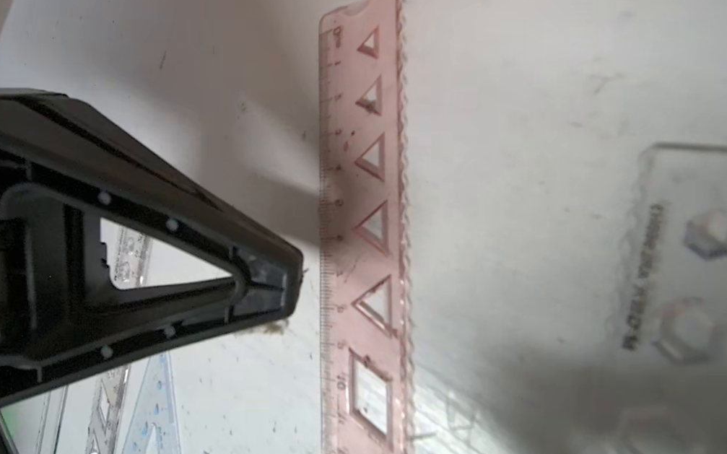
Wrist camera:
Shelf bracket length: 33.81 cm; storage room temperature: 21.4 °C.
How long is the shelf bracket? 33.81 cm
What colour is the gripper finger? The gripper finger is black.
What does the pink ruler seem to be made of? It seems to be made of translucent plastic.
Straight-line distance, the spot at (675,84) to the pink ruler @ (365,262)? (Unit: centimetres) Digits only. 7.9
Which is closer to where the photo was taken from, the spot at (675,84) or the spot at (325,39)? spot at (675,84)
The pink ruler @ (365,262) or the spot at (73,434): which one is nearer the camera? pink ruler @ (365,262)
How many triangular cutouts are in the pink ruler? There are five triangular cutouts in it.
